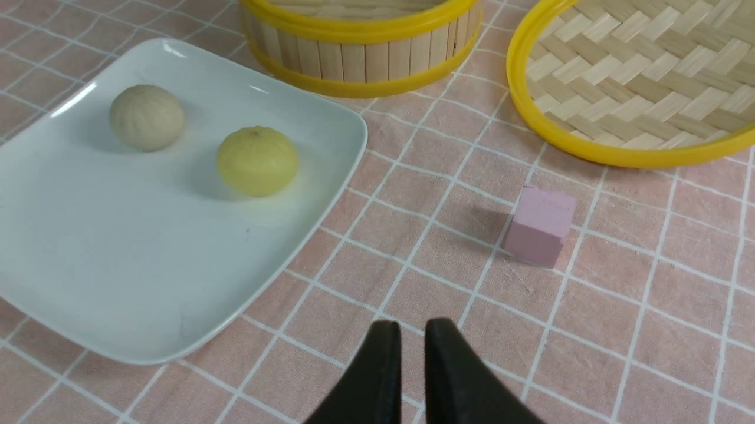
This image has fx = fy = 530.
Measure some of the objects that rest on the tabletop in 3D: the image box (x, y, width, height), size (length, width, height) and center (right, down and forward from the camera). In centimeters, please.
1. pink cube: [504, 186, 72, 82], [3.6, 3.4, 3.5], [10.5, 1.2, 34.7] cm

